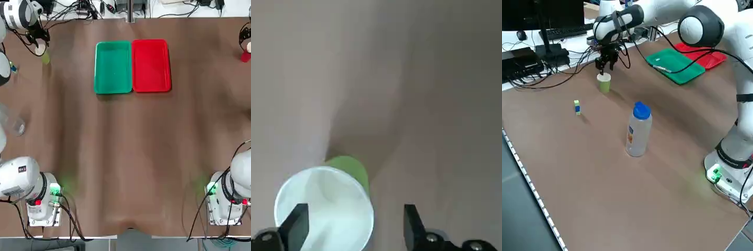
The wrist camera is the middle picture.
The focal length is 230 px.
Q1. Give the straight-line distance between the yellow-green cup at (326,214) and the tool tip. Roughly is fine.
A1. Distance is 8 centimeters.

